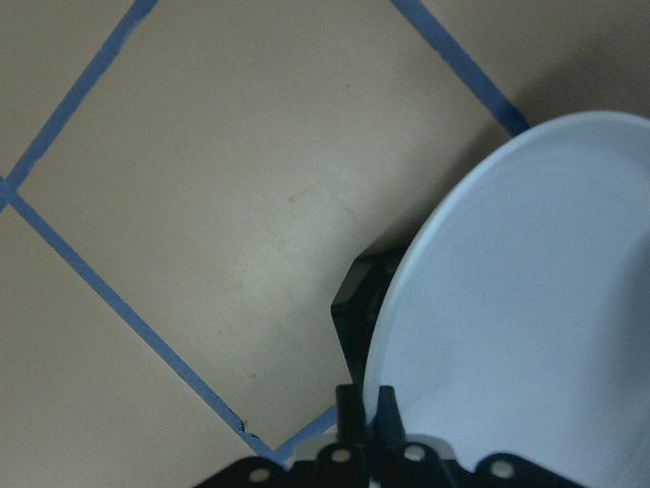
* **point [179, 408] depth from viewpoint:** 30.3 cm
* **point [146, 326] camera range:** 29.3 cm
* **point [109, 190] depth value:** 27.6 cm
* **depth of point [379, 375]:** 14.9 cm
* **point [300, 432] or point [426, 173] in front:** point [426, 173]
